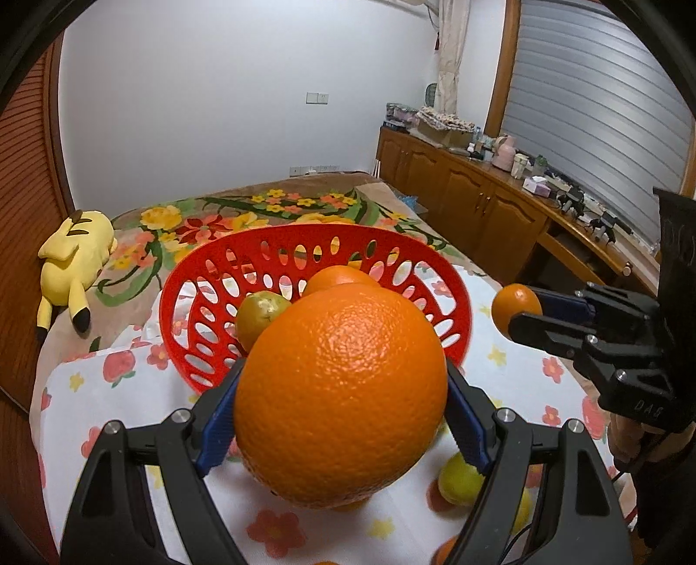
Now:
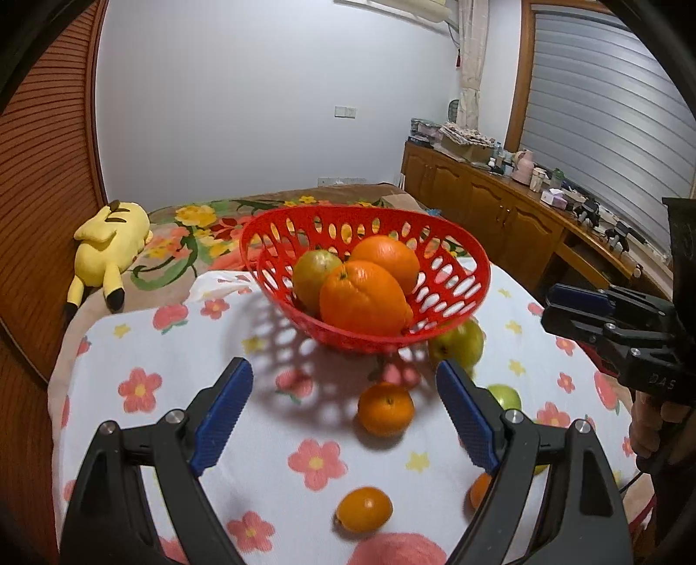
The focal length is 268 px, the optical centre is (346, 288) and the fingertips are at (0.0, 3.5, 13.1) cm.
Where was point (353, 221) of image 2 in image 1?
[308, 242]
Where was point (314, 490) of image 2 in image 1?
[276, 558]
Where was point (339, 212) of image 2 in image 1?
[291, 233]
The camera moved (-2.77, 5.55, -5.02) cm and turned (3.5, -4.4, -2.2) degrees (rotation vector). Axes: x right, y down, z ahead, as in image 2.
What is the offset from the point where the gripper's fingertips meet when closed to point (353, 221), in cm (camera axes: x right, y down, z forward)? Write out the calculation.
Same point in image 1: (308, 242)
Lens distortion: small
Without the rotation = (308, 242) rotated by (-3.5, 4.4, 2.2) degrees = (330, 258)
Disparity in y = 258 − 221 = 37 px
Pixels from centre = 258 − 288 = -30 px
Depth = (focal length × move down − pixels from centre × move ahead) / disparity = (268 × 5.55 − (-30) × (-5.02)) / 37 = (1487.4 − 150.6) / 37 = 1336.8 / 37 = 36.1 cm
Right of the camera ≈ 0.9 cm
Down from the camera ≈ -9.2 cm
From the fingertips = (right, down, depth) − fingertips = (0.9, -9.2, 36.1) − (0.0, 3.5, 13.1) = (0.9, -12.7, 23.0) cm
Is that point where the fingertips would close? no
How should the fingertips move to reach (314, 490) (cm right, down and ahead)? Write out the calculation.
Same point in image 1: (276, 558)
Lens distortion: too large to triangulate
Depth ≈ 15.7 cm
Right of the camera ≈ -2.4 cm
Down from the camera ≈ 15.1 cm
From the fingertips = (right, down, depth) − fingertips = (-2.4, 15.1, 15.7) − (0.0, 3.5, 13.1) = (-2.4, 11.6, 2.6) cm
Is that point where the fingertips would close? no
